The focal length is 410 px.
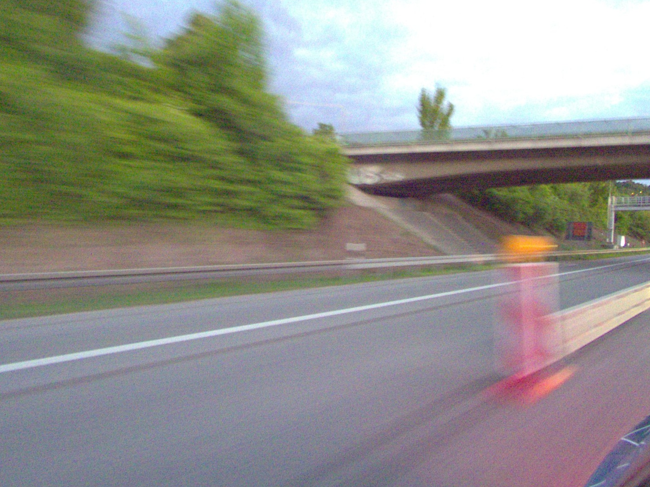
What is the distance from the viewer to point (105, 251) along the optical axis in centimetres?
1266

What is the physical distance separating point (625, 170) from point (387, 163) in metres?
18.5

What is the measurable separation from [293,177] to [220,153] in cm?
371

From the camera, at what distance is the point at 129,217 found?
14145 millimetres

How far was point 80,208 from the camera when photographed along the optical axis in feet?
43.9

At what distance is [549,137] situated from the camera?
25055 millimetres

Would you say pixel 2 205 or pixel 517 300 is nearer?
pixel 517 300

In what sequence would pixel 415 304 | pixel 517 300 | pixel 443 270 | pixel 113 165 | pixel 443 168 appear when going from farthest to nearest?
1. pixel 443 168
2. pixel 443 270
3. pixel 113 165
4. pixel 517 300
5. pixel 415 304

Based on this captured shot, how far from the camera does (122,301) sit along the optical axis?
904 centimetres

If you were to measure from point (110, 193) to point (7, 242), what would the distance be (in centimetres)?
368

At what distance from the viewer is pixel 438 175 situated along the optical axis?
29279 mm

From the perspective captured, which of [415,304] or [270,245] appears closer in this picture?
[415,304]

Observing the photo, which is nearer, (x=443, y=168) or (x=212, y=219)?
(x=212, y=219)

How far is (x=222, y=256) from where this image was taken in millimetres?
15139

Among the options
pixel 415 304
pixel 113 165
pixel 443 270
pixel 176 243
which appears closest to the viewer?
pixel 415 304

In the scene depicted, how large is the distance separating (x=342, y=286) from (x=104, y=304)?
6.77 metres

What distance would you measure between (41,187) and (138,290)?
5.01m

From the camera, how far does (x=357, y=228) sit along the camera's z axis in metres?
23.5

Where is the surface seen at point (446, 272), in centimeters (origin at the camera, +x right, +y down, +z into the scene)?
(526, 123, 1787)

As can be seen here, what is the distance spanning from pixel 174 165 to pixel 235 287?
18.7ft

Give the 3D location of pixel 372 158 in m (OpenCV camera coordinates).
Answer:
(3.41, -5.95, 29.46)

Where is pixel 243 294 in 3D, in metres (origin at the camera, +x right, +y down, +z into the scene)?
(-2.16, 1.29, 10.61)

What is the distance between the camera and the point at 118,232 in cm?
1364
